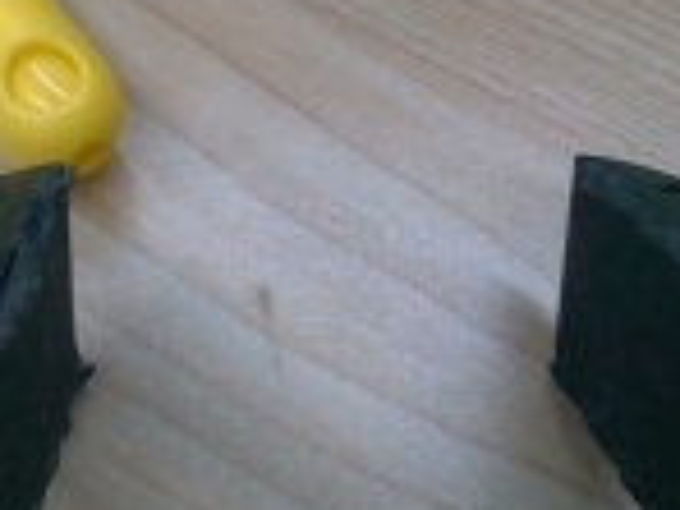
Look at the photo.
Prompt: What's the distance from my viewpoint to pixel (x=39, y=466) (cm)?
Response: 8.1

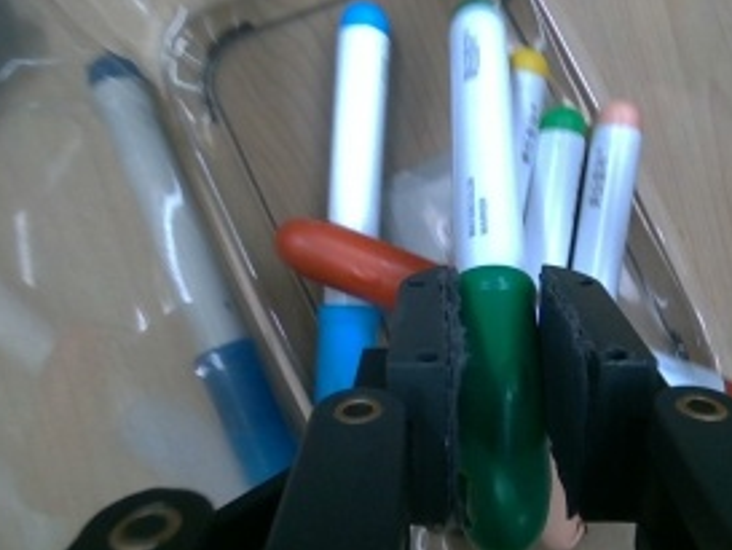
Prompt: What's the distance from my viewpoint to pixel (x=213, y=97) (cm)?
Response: 18.6

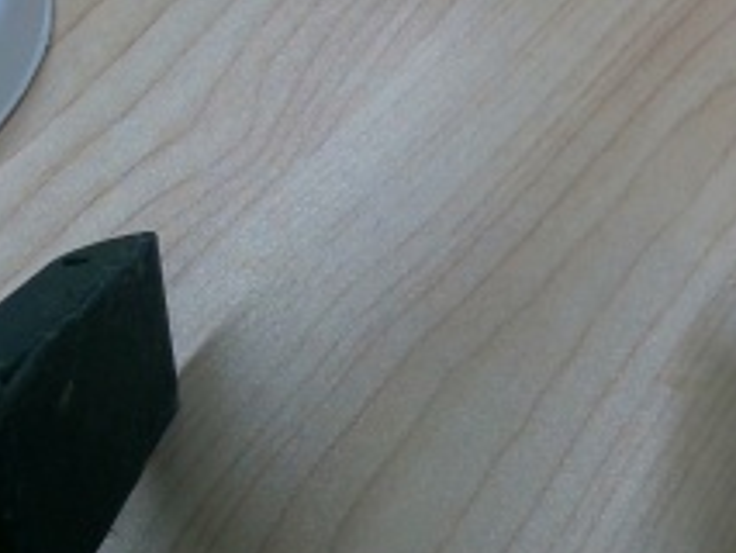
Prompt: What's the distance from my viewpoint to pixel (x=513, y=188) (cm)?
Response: 11.2

